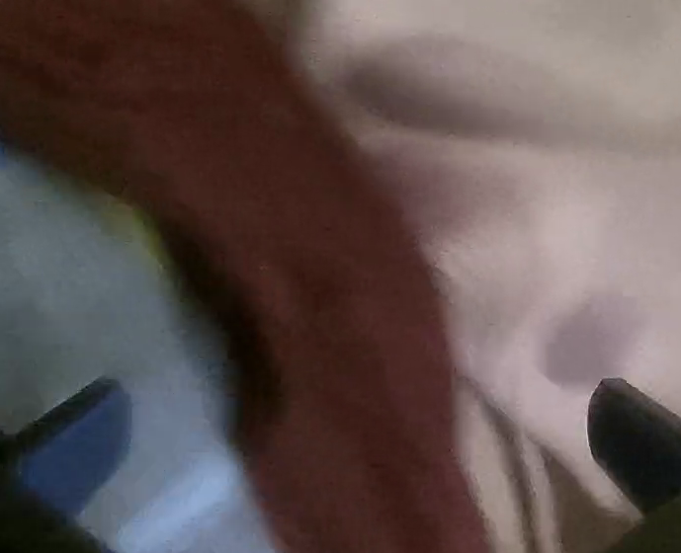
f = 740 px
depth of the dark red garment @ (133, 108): 18.9 cm.
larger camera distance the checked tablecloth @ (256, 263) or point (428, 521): Not in frame.
